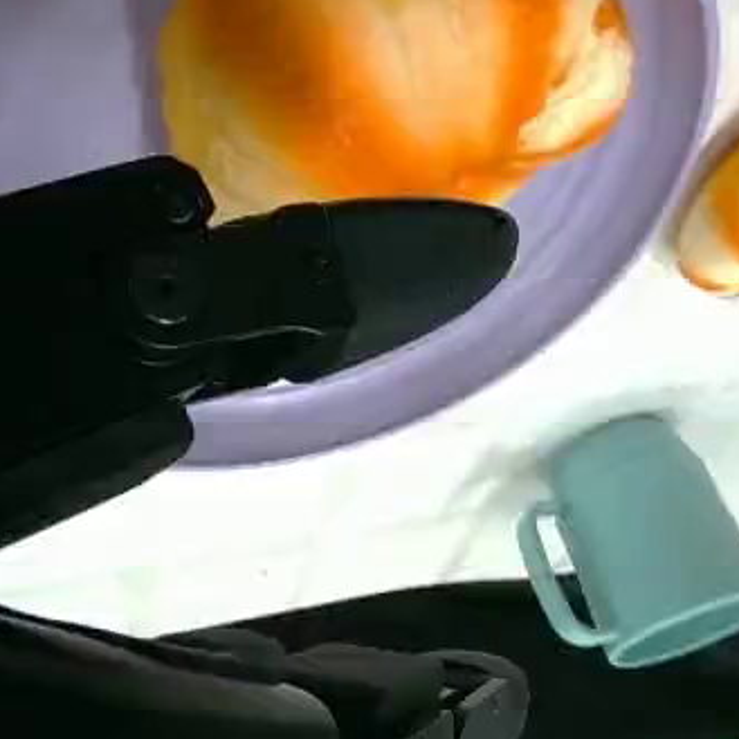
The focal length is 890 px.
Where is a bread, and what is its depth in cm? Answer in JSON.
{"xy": [391, 70], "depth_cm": 15.1}
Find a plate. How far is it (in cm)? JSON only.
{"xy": [627, 250], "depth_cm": 24.8}
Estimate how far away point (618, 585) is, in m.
0.380
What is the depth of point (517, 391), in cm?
35.2
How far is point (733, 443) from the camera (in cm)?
46.7
